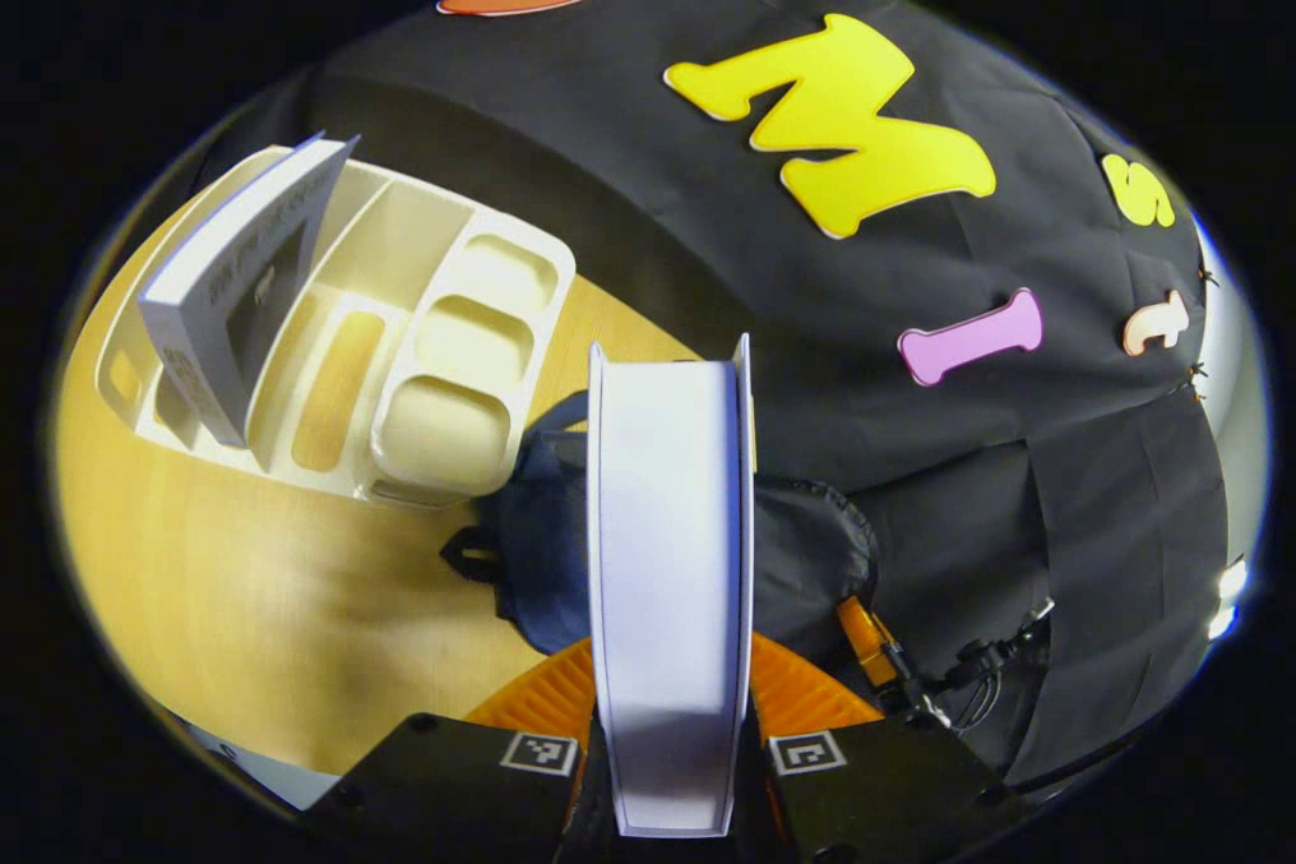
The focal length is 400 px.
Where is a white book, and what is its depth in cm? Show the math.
Position in the image: (670, 410)
Endpoints: (589, 587), (751, 587)
Size in pixels = 751 - 589 = 162 px
Real size ≈ 4.2 cm
Distance = focal length · real size / size in pixels = 400 · 4.2 / 162 = 10.4 cm
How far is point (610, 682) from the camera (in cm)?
9.4
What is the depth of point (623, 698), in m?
0.094
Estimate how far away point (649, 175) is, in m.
0.380
